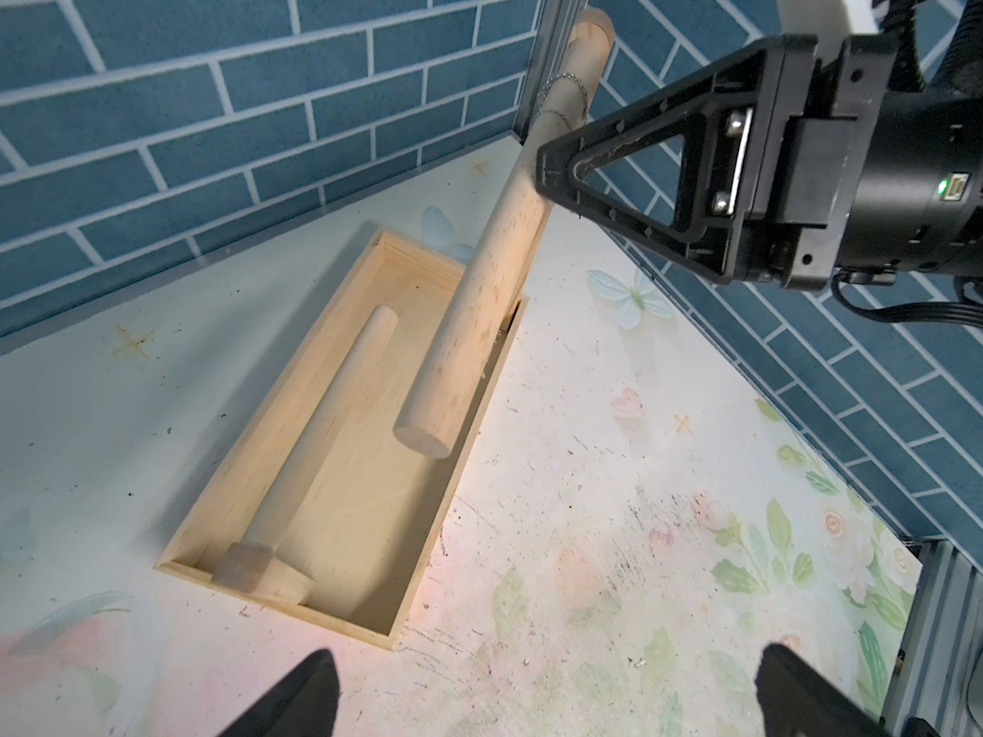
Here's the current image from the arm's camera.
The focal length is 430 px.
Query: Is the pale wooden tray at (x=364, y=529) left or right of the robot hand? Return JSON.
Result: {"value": "left"}
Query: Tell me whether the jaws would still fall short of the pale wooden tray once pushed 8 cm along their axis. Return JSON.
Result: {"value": true}
